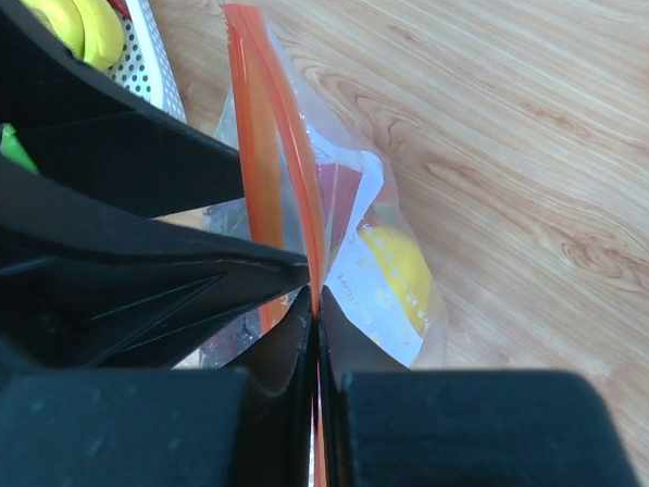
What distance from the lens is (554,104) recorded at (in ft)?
1.099

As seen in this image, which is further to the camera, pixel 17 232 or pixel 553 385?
pixel 17 232

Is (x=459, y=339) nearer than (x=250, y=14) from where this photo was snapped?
No

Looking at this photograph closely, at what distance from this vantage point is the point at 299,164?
114mm

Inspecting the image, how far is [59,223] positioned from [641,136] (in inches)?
15.31

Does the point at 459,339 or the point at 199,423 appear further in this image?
the point at 459,339

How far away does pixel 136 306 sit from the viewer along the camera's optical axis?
0.356ft

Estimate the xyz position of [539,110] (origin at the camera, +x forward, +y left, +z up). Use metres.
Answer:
(0.337, -0.173, 0.107)

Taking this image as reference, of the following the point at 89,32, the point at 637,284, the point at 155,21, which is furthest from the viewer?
the point at 155,21

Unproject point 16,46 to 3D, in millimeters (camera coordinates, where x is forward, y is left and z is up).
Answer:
(107, 81, 52)

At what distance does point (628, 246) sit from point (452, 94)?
0.180 m

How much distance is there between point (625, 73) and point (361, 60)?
20.9 centimetres

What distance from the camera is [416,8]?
0.362 metres

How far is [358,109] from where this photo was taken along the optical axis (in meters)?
0.366

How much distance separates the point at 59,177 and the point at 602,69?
38.1cm

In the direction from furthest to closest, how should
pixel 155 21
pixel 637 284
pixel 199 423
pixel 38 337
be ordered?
pixel 155 21 > pixel 637 284 > pixel 38 337 > pixel 199 423

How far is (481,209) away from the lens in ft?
1.119

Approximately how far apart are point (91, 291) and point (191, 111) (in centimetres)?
33.9

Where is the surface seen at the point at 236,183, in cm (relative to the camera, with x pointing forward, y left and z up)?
(17.1, 3.6, 2.5)

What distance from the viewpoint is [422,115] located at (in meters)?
0.355

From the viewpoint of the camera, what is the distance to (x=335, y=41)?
14.76 inches

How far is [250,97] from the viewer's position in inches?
4.86
